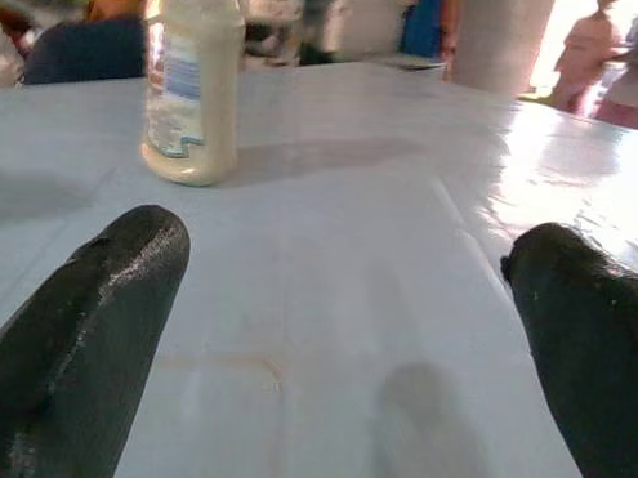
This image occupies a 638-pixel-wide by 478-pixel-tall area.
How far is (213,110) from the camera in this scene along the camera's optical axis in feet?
0.91

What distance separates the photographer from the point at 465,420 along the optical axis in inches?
6.20

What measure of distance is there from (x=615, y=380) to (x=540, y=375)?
1.9 cm

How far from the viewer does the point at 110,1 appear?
2.639 ft

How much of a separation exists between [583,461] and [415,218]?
0.708 ft

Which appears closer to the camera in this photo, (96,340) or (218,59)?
(96,340)

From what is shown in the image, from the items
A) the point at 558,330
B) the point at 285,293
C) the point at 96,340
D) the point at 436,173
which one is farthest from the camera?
the point at 436,173

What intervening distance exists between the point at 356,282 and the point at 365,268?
0.01 m

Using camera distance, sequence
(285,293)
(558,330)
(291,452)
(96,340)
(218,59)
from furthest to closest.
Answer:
(218,59) > (285,293) > (291,452) > (558,330) > (96,340)

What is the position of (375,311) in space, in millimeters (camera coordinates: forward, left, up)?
(203, -22, -28)

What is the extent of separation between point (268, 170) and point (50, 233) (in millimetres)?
137

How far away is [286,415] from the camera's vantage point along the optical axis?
15.2 cm

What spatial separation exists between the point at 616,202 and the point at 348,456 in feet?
1.06

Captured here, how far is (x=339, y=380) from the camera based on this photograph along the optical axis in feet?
0.55

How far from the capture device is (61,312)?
66mm

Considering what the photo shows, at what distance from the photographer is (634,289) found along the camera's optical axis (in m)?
0.08

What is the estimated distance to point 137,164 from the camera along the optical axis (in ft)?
1.03

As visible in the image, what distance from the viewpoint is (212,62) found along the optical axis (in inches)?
10.42

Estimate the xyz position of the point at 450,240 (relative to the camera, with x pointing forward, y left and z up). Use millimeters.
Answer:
(269, -67, -1)

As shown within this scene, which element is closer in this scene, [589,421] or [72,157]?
[589,421]

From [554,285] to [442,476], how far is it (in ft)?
0.24

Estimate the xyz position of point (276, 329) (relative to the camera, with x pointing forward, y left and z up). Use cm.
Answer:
(18.6, 1.5, -3.2)
